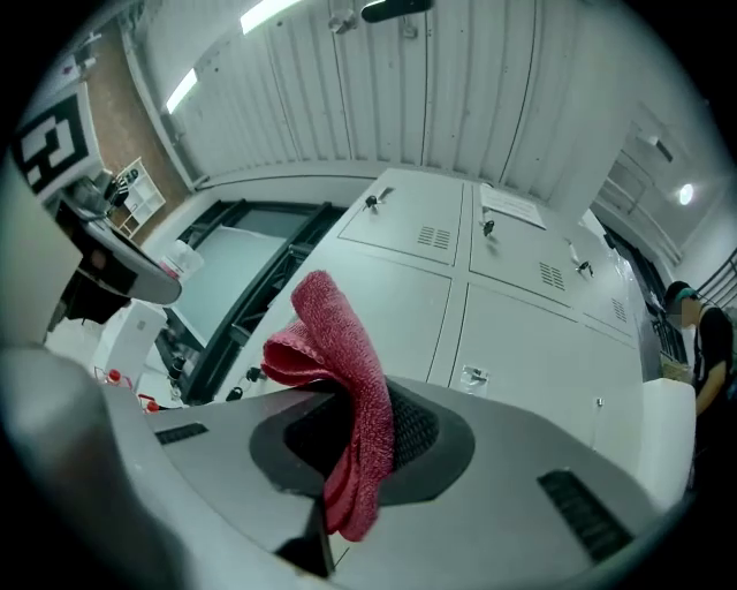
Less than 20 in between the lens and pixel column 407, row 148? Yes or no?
No
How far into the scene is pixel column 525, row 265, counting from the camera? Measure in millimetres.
About 300 mm from the camera.
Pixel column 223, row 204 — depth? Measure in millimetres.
Maybe 2570 mm.
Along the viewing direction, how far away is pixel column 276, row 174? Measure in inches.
70.4 in or so.
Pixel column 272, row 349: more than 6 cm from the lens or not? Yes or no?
Yes
